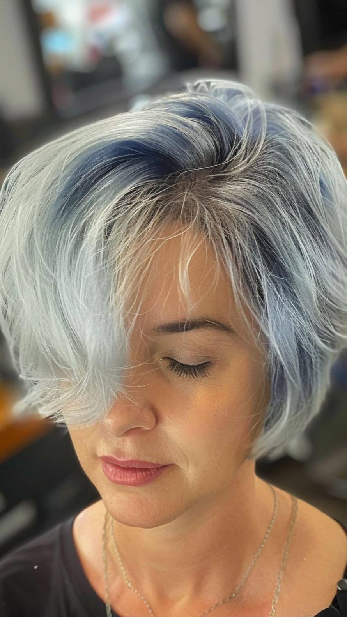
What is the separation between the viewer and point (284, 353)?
0.59 meters

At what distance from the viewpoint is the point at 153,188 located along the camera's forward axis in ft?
1.76

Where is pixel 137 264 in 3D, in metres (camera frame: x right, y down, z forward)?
(-0.03, -0.04, 0.53)

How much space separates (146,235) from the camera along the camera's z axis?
0.53 m

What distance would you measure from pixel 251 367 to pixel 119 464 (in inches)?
5.8

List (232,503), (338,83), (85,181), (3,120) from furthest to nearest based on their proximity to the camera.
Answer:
(338,83) > (3,120) > (232,503) > (85,181)

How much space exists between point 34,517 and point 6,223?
3.14 ft

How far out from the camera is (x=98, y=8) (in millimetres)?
1988

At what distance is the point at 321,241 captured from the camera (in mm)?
575

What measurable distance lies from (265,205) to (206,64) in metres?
2.15

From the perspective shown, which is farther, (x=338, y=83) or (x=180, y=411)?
(x=338, y=83)

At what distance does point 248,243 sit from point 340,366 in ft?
4.35

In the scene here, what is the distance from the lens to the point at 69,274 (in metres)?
0.54

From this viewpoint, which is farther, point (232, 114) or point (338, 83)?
point (338, 83)

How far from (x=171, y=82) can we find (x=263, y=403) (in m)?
1.96

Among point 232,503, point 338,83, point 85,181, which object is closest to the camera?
point 85,181

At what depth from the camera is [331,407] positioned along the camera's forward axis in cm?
239

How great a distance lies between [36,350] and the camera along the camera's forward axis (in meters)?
0.61

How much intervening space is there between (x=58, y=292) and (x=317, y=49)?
9.24 feet

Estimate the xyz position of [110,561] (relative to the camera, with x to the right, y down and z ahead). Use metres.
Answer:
(-0.07, 0.29, 0.74)

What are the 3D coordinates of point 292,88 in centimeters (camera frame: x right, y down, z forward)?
(51, -94, 279)

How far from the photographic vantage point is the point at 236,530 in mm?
684

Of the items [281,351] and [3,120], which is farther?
[3,120]
